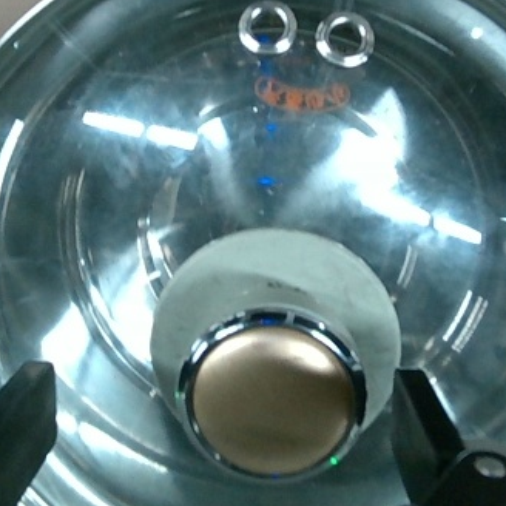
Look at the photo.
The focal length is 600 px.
What move in the plane at right angles to the fingers makes the tool tip face the lid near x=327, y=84 head-on?
Answer: 3.1 cm to the right, 8.8 cm up
What forward distance along the gripper's axis separates the fingertips from the lid?
Answer: 3.5 cm
